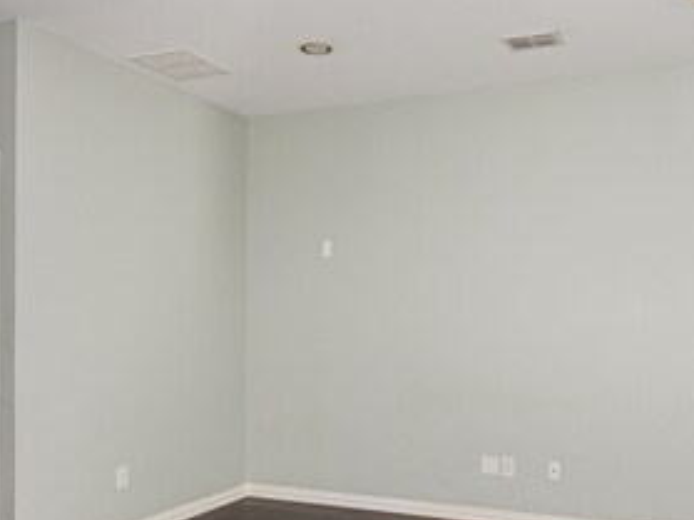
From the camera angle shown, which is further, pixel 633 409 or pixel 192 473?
pixel 192 473

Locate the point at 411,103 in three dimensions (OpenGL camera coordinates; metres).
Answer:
(0.43, 0.99, -4.86)

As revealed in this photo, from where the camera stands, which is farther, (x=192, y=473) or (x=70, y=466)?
(x=192, y=473)

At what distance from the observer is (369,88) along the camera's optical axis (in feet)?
15.4

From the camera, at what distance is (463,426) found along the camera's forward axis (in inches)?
178

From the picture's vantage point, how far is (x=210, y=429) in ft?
16.2

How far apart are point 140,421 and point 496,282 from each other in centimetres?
224

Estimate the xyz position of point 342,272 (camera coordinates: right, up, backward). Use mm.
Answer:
(-14, -95, -5034)

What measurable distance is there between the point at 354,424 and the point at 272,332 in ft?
2.91

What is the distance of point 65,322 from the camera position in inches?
156

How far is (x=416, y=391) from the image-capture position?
469 centimetres

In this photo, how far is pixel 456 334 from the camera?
4598 mm

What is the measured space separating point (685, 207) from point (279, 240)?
2665mm

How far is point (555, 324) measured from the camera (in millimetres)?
4284

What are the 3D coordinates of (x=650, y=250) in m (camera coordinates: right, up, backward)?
(1.72, 0.05, -4.06)

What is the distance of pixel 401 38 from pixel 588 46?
3.14 ft

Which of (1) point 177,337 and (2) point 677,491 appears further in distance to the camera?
(1) point 177,337

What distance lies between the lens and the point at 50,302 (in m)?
3.89

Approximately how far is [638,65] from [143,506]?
3.76 m

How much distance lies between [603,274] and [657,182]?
593mm

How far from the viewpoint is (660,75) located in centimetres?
410
